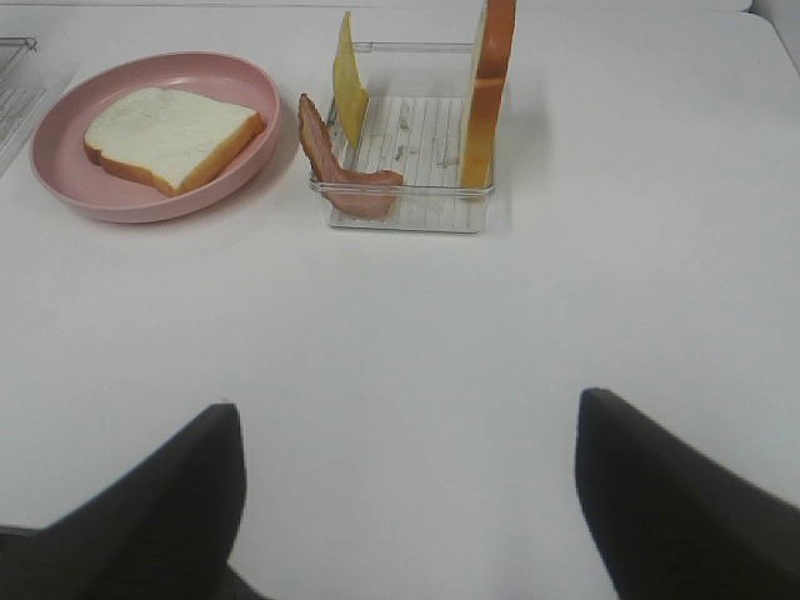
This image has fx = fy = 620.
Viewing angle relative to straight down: 37 degrees
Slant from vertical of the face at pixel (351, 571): 90 degrees
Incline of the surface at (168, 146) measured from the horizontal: 1 degree
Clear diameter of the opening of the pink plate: 20 cm
